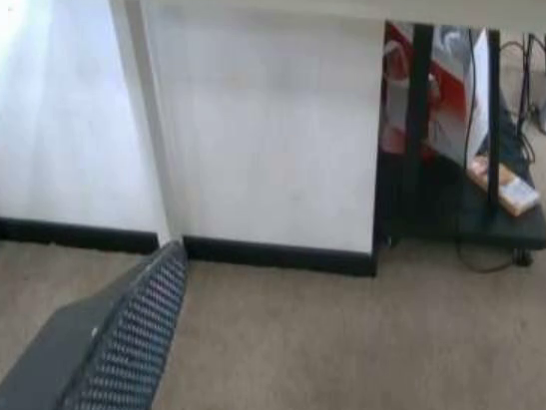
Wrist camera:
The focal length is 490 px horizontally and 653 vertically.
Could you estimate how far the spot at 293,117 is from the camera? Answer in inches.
38.1 inches

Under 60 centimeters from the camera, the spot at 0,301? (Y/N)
N

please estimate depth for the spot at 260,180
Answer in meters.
1.047 meters

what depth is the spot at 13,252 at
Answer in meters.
1.229 meters

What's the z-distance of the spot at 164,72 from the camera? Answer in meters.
0.976 meters

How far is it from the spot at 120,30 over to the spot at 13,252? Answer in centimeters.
60.9 centimeters

